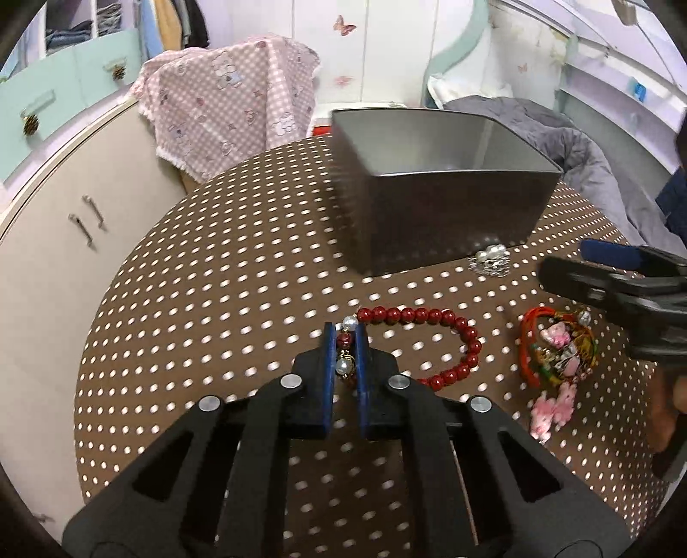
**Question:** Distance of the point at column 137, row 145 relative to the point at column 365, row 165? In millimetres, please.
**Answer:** 871 millimetres

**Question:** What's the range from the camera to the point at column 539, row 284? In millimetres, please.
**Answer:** 148 millimetres

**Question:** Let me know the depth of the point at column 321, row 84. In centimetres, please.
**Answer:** 124.0 centimetres

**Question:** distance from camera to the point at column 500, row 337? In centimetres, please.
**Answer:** 12.5 centimetres

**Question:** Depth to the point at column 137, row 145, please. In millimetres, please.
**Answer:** 574 millimetres

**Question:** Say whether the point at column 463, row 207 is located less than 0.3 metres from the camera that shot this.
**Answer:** yep

